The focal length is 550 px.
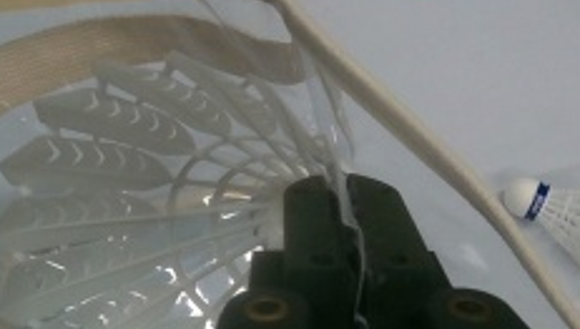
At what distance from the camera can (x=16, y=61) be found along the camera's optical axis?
21.6cm

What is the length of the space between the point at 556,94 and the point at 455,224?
0.142 m

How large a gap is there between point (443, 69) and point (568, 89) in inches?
3.99

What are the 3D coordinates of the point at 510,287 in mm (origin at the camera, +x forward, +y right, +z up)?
(341, 139, -78)

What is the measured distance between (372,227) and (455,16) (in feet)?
1.200

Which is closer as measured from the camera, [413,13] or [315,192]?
[315,192]

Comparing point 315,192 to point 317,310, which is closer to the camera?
point 317,310

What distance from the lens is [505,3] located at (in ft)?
1.424

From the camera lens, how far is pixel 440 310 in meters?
0.071

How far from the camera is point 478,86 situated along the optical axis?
0.398 m

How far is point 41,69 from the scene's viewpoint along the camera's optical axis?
8.76 inches

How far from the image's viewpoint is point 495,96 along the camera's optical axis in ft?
1.304

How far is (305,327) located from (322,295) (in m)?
0.012

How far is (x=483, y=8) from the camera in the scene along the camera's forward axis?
1.401ft

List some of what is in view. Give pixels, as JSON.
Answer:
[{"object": "white shuttlecock", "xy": [129, 214]}]

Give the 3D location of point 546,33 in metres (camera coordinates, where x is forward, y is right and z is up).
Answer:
(0.431, 0.200, 0.102)

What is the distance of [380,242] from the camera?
87 mm

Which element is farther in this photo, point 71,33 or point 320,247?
point 71,33
